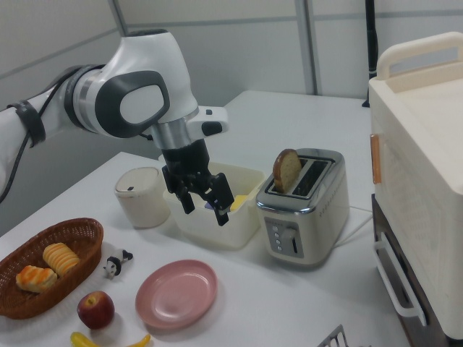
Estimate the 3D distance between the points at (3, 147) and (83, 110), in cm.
11.3
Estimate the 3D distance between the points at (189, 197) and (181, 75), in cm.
26.3
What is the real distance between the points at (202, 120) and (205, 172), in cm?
9.8
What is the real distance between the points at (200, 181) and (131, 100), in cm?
20.6
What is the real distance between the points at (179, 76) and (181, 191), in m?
0.227
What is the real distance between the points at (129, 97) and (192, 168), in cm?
18.1
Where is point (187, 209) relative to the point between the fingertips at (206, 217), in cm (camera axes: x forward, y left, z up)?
2.1, 3.7, 1.3
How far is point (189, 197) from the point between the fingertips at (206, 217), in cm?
5.2
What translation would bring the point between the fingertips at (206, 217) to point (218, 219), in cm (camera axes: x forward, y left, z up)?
-4.6, -2.4, 0.1
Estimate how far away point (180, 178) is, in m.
0.788
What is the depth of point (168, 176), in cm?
81.2
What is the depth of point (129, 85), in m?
0.598
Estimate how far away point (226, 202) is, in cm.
74.7
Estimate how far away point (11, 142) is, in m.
0.605
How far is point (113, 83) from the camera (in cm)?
59.3
